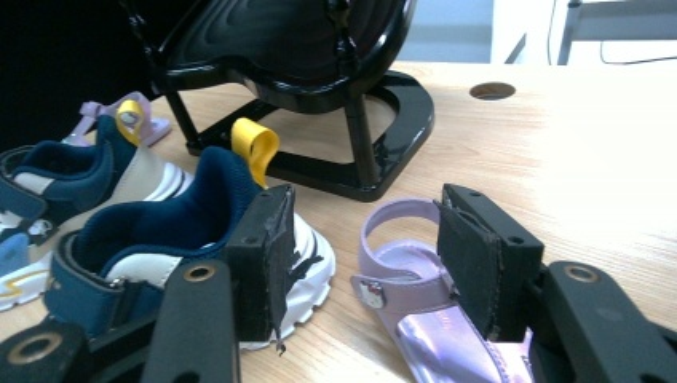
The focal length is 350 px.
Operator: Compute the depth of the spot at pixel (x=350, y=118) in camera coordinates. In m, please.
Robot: The camera is 0.253 metres from the spot at pixel (x=350, y=118).
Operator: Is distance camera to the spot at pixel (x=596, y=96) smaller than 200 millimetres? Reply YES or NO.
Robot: NO
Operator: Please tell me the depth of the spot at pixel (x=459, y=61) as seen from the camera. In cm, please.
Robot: 167.9 centimetres from the camera.
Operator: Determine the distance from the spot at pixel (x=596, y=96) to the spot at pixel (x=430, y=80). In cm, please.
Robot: roughly 18.5 centimetres
